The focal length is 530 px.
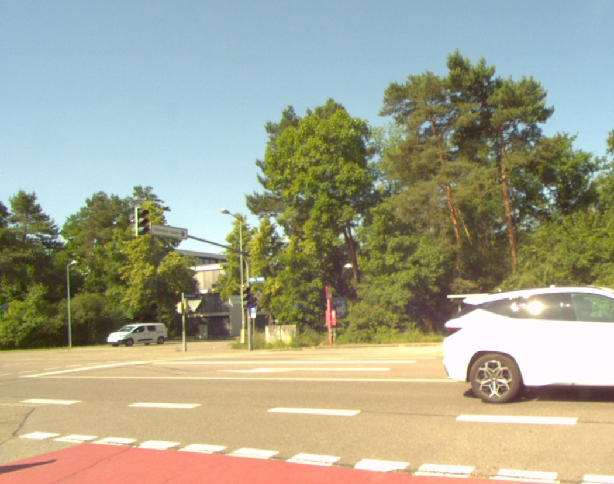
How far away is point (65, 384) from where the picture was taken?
14.8m

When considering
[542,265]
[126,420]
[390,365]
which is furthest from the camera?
[542,265]

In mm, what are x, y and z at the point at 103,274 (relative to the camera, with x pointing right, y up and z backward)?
(-19603, -3755, -60733)

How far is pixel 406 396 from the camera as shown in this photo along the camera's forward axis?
346 inches

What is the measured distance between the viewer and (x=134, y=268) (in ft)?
175

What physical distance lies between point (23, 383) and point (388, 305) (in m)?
19.1

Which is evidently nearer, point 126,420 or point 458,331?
point 458,331

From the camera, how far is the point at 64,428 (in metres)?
8.70

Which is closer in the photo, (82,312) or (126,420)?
(126,420)

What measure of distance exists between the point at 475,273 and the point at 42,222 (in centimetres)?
4400

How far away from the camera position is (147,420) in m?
8.77

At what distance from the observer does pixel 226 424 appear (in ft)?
25.7

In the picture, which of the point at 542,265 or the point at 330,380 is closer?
the point at 330,380

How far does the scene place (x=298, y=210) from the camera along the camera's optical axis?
128 ft

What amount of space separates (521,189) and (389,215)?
44.2ft

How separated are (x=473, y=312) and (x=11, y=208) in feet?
200

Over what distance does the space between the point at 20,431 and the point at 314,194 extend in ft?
97.0

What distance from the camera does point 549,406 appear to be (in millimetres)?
6285

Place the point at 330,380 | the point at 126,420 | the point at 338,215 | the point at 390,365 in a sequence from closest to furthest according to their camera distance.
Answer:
the point at 126,420, the point at 330,380, the point at 390,365, the point at 338,215

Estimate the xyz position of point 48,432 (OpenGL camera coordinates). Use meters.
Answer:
(-3.60, -2.83, -8.50)

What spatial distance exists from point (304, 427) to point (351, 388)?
3.21m

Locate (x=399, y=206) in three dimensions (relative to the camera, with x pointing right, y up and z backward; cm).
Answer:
(550, 200, -3018)

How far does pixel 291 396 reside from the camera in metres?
9.92
